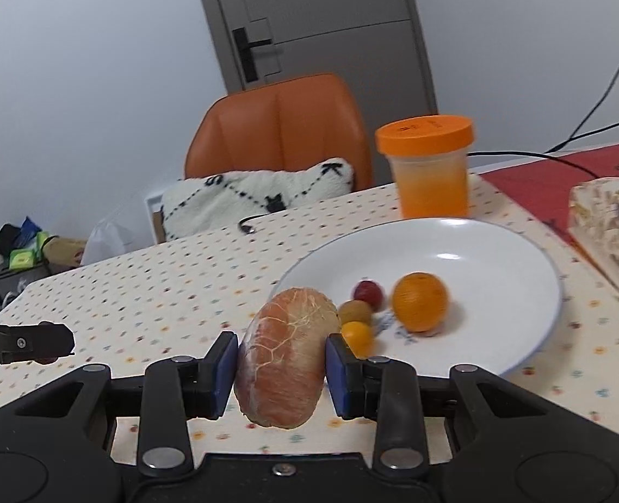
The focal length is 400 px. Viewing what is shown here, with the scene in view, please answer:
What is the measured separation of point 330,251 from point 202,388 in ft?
0.829

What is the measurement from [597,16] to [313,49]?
45.18 inches

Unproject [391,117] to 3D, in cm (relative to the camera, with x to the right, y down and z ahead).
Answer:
(35.8, -57.6, 166.7)

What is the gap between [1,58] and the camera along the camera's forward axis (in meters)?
1.308

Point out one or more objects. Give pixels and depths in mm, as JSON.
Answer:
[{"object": "white plate", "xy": [517, 260], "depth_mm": 272}, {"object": "peeled pomelo segment", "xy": [284, 364], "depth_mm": 119}]

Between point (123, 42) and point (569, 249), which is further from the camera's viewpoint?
point (123, 42)

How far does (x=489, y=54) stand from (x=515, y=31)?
0.592ft

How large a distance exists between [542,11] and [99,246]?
1.727 m

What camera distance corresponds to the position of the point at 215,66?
1508 mm

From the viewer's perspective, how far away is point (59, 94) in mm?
1443

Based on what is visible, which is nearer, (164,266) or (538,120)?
(164,266)

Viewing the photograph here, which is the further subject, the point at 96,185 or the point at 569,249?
the point at 96,185

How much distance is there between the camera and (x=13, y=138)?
1480mm

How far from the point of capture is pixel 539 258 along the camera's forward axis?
25.3cm

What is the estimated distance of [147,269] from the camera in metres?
0.483

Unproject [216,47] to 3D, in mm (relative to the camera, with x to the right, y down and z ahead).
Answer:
(-364, -821, 1462)

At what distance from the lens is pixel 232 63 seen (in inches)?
58.96

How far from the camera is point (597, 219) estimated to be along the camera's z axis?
0.273m
